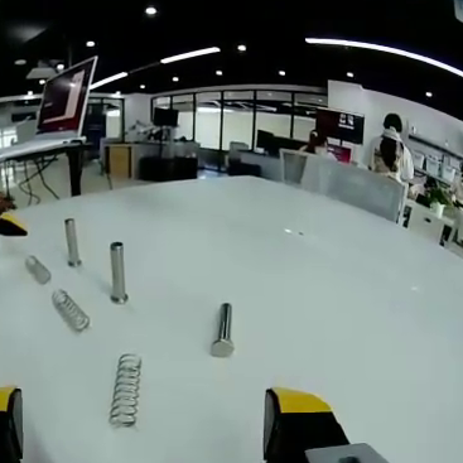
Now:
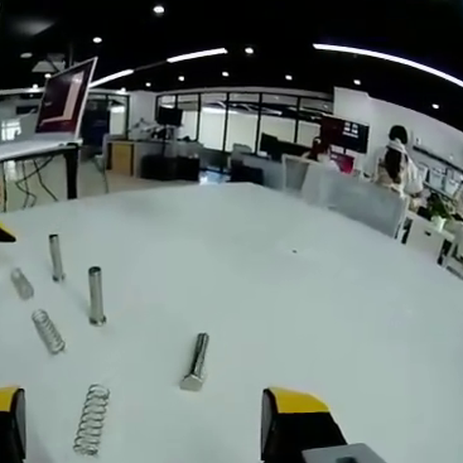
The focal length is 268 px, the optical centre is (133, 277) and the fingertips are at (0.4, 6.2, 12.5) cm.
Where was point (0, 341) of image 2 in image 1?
[20, 324]
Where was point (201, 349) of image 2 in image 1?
[227, 318]
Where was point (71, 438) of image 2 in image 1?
[106, 410]
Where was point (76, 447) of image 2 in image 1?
[112, 419]
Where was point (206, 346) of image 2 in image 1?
[230, 315]
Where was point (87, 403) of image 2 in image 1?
[119, 373]
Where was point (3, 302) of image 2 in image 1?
[19, 288]
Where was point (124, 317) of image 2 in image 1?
[145, 294]
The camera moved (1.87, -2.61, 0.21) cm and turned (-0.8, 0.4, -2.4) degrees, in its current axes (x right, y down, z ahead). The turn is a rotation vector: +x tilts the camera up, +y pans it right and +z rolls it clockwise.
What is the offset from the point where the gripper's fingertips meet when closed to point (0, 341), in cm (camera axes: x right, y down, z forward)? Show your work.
In image 1: (20, 324)
Lens distortion: too large to triangulate
Depth by eye ≈ 23.3 cm
Right of the camera ≈ -13.0 cm
Down from the camera ≈ 6.2 cm
From the fingertips = (right, down, depth) - fingertips = (-13.0, 6.2, 23.3) - (0.4, 6.2, 12.5) = (-13.4, 0.0, 10.8) cm
Would closing now pinch that exact spot? no
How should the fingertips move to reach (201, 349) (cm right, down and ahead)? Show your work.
In image 1: (227, 318)
Lens distortion: small
Without the rotation = (227, 318) rotated by (0.8, -0.4, 2.4) degrees = (223, 318)
Parallax in y = 318 - 349 = -31 px
Pixels from centre = 318 - 277 = 41 px
Depth = (focal length × move down - pixels from centre × move ahead) / parallax = (268 × (-2.61) - 41 × 0.21) / (-31) = (-699.48 - 8.61) / (-31) = -708.09 / (-31) = 22.8 cm
Right of the camera ≈ 6.1 cm
Down from the camera ≈ 6.4 cm
From the fingertips = (right, down, depth) - fingertips = (6.1, 6.4, 22.8) - (0.4, 6.2, 12.5) = (5.7, 0.2, 10.3) cm
Would closing now pinch that exact spot? no
